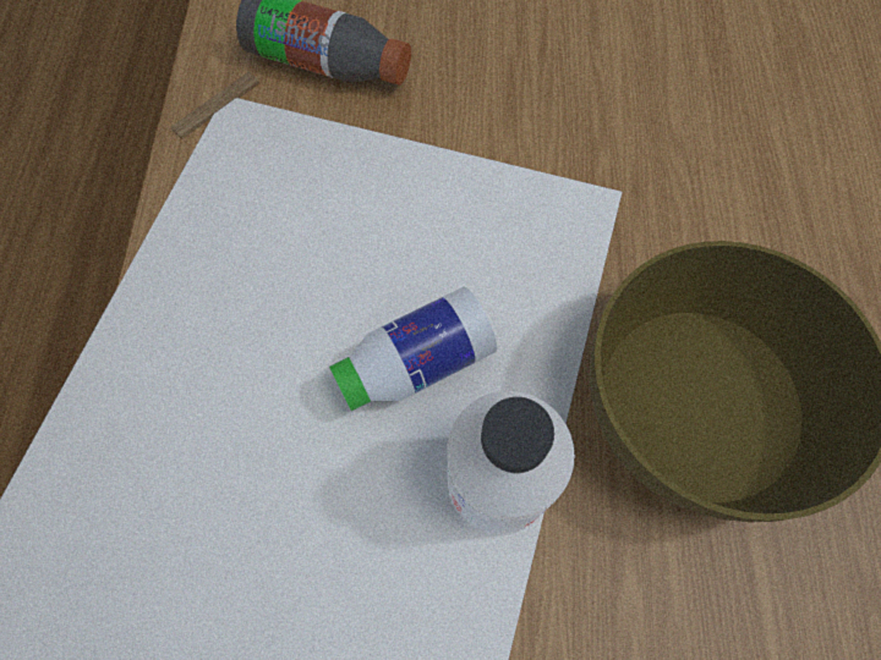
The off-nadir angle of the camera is 23°.
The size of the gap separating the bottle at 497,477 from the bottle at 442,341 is 37 millimeters.
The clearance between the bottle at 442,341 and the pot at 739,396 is 55 millimeters.
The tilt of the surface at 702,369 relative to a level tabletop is 0°.
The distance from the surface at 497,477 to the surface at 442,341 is 112 millimeters.
